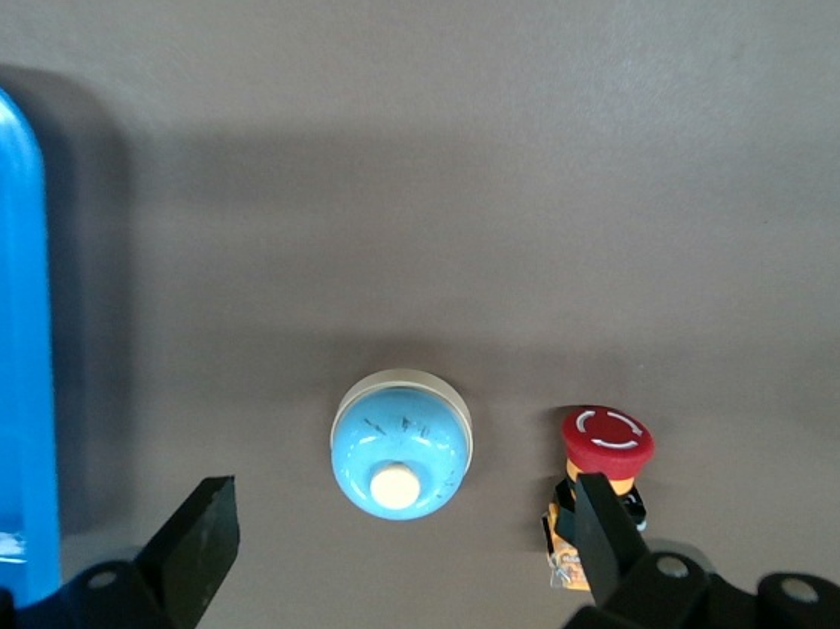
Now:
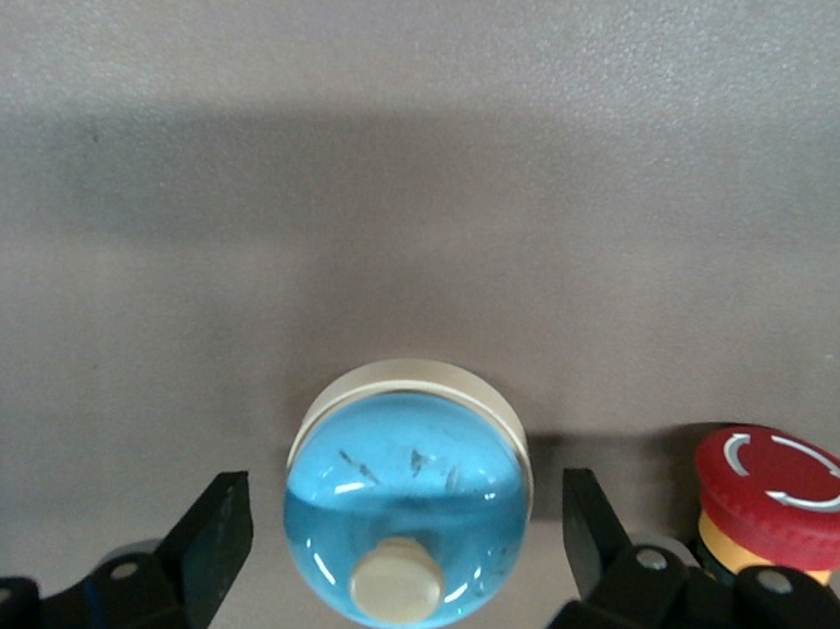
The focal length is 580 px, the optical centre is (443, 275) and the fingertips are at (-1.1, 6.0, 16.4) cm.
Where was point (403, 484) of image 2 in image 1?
[398, 436]
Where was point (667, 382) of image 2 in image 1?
[550, 381]
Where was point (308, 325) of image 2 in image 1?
[342, 337]
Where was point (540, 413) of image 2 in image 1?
[477, 400]
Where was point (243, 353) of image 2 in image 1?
[307, 362]
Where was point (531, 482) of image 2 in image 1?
[471, 441]
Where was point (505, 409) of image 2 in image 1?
[457, 399]
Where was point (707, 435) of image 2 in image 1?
[571, 412]
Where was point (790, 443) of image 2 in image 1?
[615, 415]
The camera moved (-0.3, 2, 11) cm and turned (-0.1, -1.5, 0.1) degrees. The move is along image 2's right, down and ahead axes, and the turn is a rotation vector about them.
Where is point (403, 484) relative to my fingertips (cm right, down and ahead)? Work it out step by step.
In image 1: (398, 436)
Lens distortion: small
With the camera's turn undone = (398, 436) rotated by (0.1, 1.5, -0.1) degrees = (414, 435)
Shift in y = 435 - 484 = -49 px
Pixels from centre = 435 - 275 = 160 px
Depth = (focal length * move down - pixels from centre * move ahead) / shift = (580 * 2 - 160 * 11) / (-49) = (1160 - 1760) / (-49) = -600 / (-49) = 12.2 cm
Right of the camera = (x - centre x) * depth / focal length = (403 - 443) * 12.2 / 580 = -0.8 cm
Down from the camera = (y - centre y) * depth / focal length = (484 - 275) * 12.2 / 580 = 4.4 cm
Offset = (right, down, depth) - fingertips = (-0.8, 4.4, 12.2) - (-1.1, 6.0, 16.4) = (0.3, -1.6, -4.2) cm
If I closed now, would that point be between the fingertips? no
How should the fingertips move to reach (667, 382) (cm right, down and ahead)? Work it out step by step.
In image 1: (550, 381)
Lens distortion: small
With the camera's turn undone = (550, 381) rotated by (0.1, 1.5, -0.1) degrees = (566, 380)
Shift in x = 566 - 667 = -101 px
Pixels from centre = 566 - 443 = 123 px
Depth = (focal length * move right - pixels from centre * move ahead) / shift = (580 * (-0.3) - 123 * 11) / (-101) = (-174 - 1353) / (-101) = -1527 / (-101) = 15.1 cm
Right of the camera = (x - centre x) * depth / focal length = (667 - 443) * 15.1 / 580 = 5.8 cm
Down from the camera = (y - centre y) * depth / focal length = (382 - 275) * 15.1 / 580 = 2.8 cm
Offset = (right, down, depth) - fingertips = (5.8, 2.8, 15.1) - (-1.1, 6.0, 16.4) = (6.9, -3.2, -1.3) cm
If I closed now, would that point be between the fingertips? no
